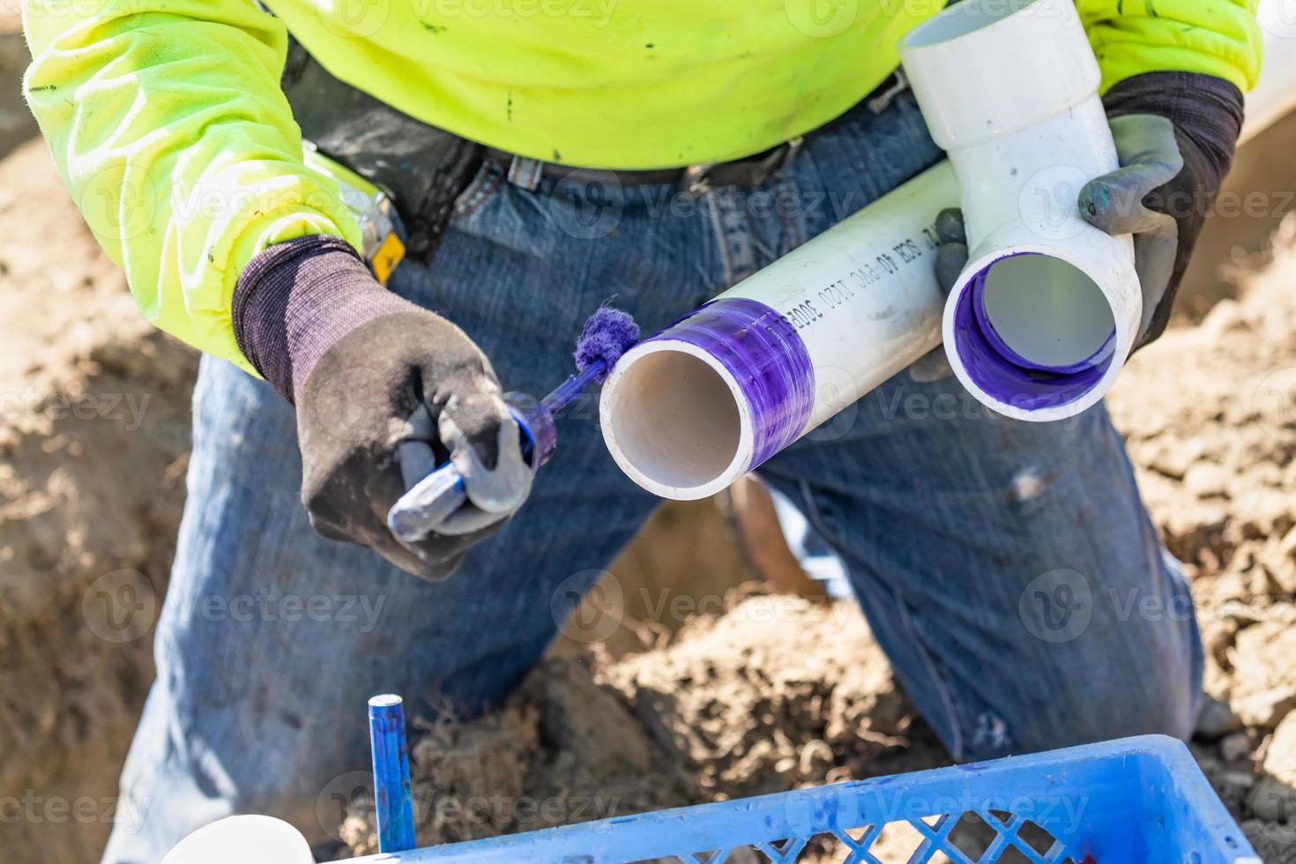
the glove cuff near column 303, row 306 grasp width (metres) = 0.067
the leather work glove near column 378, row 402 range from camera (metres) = 0.847
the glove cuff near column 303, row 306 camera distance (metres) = 0.887
